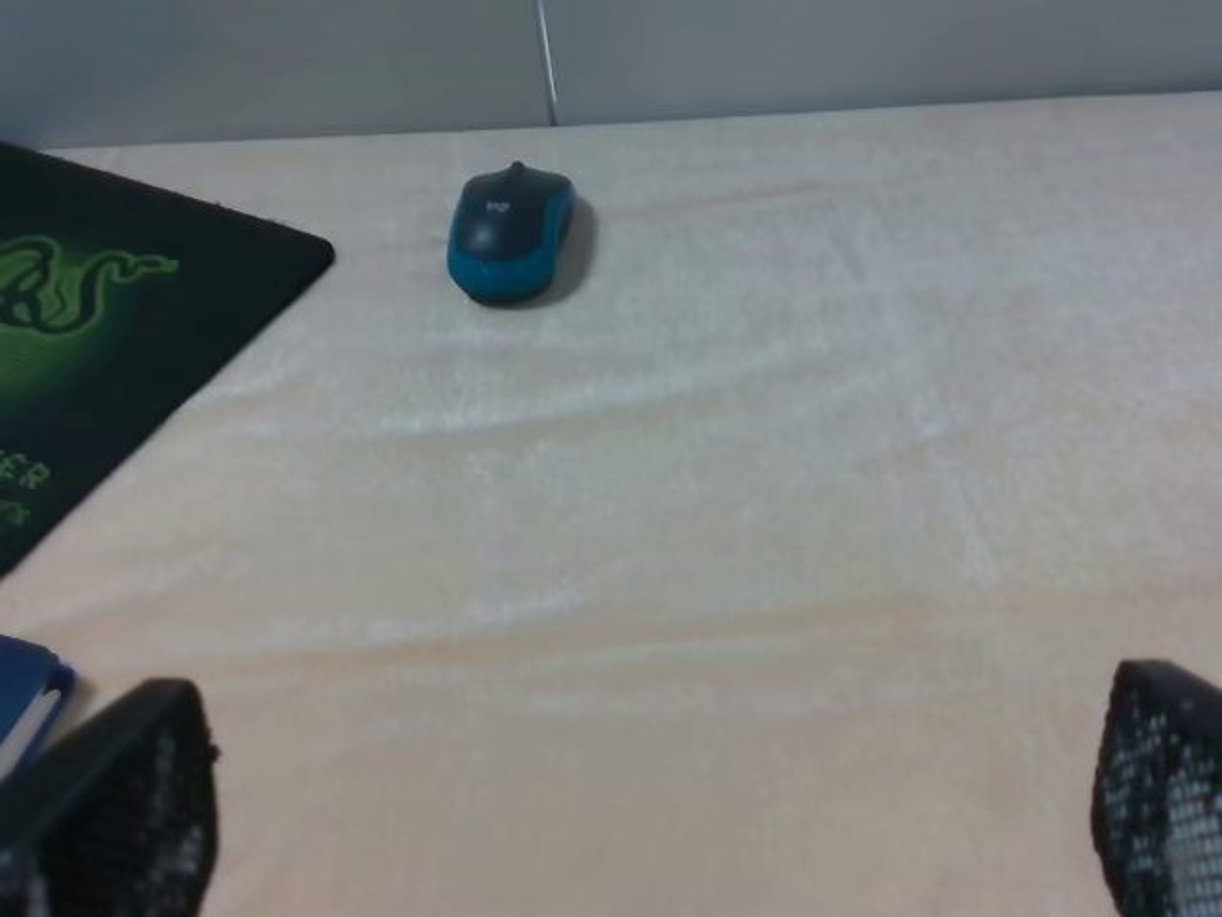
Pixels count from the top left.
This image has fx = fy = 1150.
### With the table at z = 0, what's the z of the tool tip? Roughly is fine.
roughly 249 millimetres

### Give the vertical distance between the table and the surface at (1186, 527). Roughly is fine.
roughly 0 millimetres

